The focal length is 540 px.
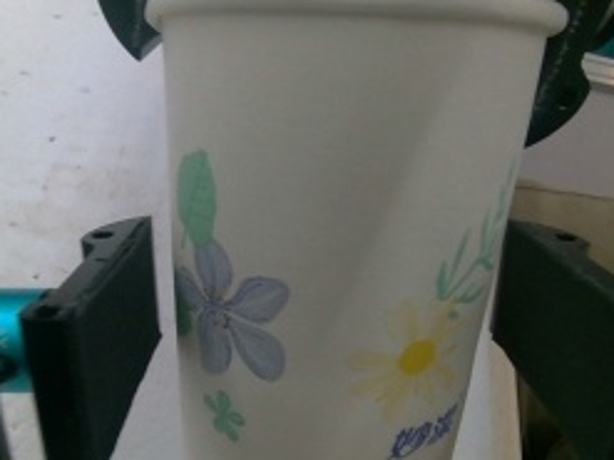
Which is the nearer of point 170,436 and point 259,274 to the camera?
point 259,274

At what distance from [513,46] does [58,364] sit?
0.216ft

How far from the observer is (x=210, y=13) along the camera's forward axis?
0.061 meters

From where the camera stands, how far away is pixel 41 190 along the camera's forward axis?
0.228 metres

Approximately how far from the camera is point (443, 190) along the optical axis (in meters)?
0.064

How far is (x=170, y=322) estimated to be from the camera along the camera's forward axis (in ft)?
0.675

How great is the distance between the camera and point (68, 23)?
0.278 meters

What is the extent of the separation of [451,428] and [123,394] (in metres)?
0.051

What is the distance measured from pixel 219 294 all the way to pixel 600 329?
4.8 centimetres

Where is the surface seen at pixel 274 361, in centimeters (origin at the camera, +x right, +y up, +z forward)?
(-0.4, -1.7, 7.0)

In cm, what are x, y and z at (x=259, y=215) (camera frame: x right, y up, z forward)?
(-0.6, 0.2, 6.4)

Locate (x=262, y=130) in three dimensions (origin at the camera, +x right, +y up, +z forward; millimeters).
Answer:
(-5, 11, 61)

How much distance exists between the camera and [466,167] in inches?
2.53

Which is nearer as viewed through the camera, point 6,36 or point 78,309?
point 78,309

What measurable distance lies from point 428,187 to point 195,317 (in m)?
0.037

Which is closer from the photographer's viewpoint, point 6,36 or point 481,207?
point 481,207

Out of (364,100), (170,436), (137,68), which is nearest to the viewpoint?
(364,100)

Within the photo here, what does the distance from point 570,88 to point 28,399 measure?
0.190 metres

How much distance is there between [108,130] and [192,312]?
19.6cm

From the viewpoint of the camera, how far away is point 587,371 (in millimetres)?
71

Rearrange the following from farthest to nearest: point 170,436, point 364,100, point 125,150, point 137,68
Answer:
point 137,68 → point 125,150 → point 170,436 → point 364,100

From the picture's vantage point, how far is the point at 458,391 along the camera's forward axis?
82mm

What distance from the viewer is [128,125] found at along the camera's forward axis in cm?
25.0
